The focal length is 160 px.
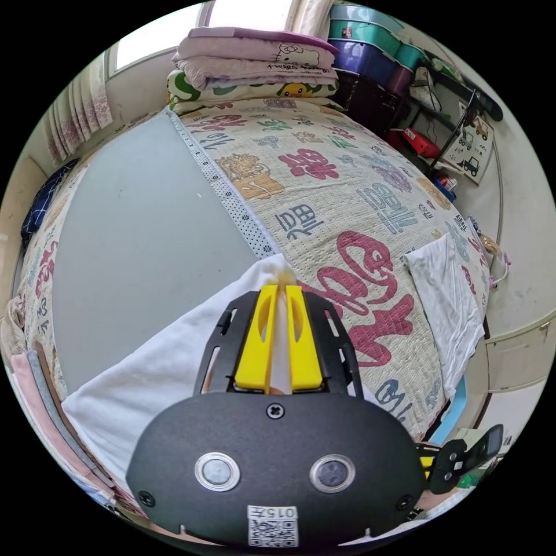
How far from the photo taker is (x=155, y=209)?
18.6cm

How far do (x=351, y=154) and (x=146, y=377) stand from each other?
584mm

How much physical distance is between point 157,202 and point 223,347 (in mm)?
253

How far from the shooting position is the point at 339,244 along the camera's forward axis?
21.7cm

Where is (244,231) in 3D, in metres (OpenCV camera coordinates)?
(-0.042, -0.063, 0.191)

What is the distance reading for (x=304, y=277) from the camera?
19.4 cm

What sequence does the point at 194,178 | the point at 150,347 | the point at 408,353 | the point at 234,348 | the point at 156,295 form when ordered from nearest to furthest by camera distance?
the point at 234,348
the point at 150,347
the point at 156,295
the point at 408,353
the point at 194,178

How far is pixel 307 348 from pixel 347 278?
152 millimetres

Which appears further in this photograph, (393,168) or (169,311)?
(393,168)

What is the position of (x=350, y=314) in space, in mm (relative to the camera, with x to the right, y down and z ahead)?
(88, 39, 188)

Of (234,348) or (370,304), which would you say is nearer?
(234,348)

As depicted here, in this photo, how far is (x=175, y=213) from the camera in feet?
0.615

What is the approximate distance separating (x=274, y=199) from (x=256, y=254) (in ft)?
0.349

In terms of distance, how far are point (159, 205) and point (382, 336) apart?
1.220 ft

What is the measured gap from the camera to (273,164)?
0.259 meters

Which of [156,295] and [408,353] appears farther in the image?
[408,353]

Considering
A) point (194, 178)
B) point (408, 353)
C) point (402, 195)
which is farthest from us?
point (402, 195)

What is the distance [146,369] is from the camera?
0.116m

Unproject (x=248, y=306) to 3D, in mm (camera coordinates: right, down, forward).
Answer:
(-19, 14, 99)

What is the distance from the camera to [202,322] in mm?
144

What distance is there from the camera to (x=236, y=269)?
0.173m

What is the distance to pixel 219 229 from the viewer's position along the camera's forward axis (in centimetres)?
18.7

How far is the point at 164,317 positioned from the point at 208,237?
0.104 meters
